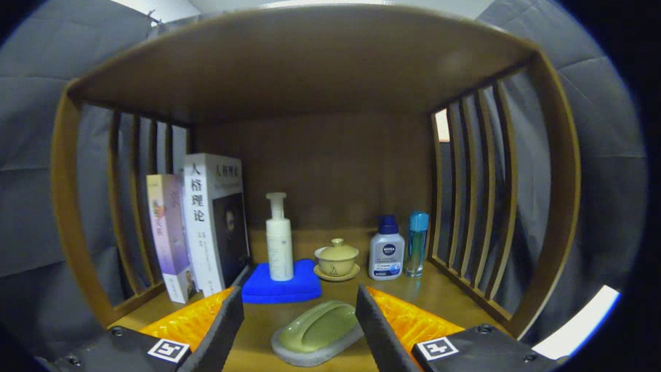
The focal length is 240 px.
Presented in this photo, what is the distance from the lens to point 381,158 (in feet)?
1.590

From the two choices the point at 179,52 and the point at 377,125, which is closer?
the point at 179,52

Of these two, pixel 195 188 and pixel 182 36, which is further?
pixel 195 188

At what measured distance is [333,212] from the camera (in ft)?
1.599

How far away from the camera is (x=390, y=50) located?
0.213 m

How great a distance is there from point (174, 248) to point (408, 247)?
0.397 metres

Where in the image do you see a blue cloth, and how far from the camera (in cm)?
[281,285], 34.4 cm

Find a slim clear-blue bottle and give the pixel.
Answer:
(417, 243)

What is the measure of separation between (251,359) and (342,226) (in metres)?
0.346

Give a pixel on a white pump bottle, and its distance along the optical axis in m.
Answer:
[278, 237], 0.384 m

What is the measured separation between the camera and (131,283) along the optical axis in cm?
24.0

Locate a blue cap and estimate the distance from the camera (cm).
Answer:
(387,225), 40.0 cm

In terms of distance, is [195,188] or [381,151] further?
[381,151]

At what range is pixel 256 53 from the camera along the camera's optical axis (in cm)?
20.6

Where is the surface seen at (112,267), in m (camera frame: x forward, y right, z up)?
(0.499, -0.728, -0.310)

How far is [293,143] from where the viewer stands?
48.2 cm

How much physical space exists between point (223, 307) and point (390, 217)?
34.5cm

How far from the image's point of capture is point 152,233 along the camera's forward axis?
1.011 ft

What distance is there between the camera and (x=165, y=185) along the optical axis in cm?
27.9

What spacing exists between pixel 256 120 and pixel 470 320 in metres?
0.563

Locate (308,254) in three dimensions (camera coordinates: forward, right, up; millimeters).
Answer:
(486, -44, -166)
